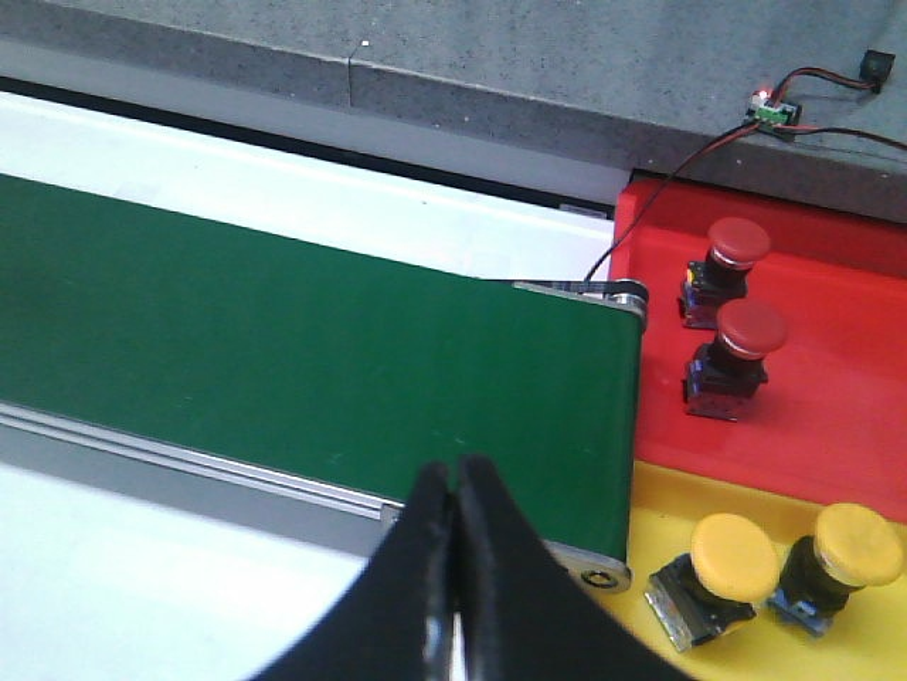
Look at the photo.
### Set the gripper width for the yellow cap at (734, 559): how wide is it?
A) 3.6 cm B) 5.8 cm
A)

